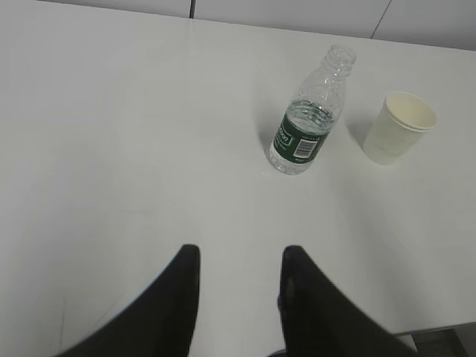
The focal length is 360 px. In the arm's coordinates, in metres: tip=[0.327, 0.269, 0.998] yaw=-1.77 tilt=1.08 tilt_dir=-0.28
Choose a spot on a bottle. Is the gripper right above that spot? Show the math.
Bottle: at (309, 123)
Where the gripper would land: below the image
Gap right in the image ≈ 0.099 m
Gap up in the image ≈ 0.243 m
Image right, in the arm's axes = (cos(yaw), sin(yaw)) = (cos(-1.77), sin(-1.77)) = (-0.198, -0.980)
Image up, in the arm's axes = (-sin(yaw), cos(yaw)) = (0.980, -0.198)
Move = gap right · image right + gap up · image up = 0.099 · (-0.198, -0.980) + 0.243 · (0.980, -0.198) = (0.219, -0.145) m
New position = tip + move = (0.327, 0.269) + (0.219, -0.145) = (0.546, 0.124) m
Length of the move = √(0.219² + (-0.145)²) = 0.263 m
Lined up (within 0.02 m)? 0.263 ≥ 0.02, so no
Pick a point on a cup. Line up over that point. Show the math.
Cup: at (401, 126)
Where the gripper would land: below the image
Gap right in the image ≈ 0.228 m
Gap up in the image ≈ 0.284 m
Image right, in the arm's axes = (cos(yaw), sin(yaw)) = (cos(-1.77), sin(-1.77)) = (-0.198, -0.980)
Image up, in the arm's axes = (-sin(yaw), cos(yaw)) = (0.980, -0.198)
Move = gap right · image right + gap up · image up = 0.228 · (-0.198, -0.980) + 0.284 · (0.980, -0.198) = (0.233, -0.280) m
New position = tip + move = (0.327, 0.269) + (0.233, -0.280) = (0.560, -0.011) m
Length of the move = √(0.233² + (-0.280)²) = 0.364 m
Lined up to begin with (within 0.02 m)? 0.364 ≥ 0.02, so no
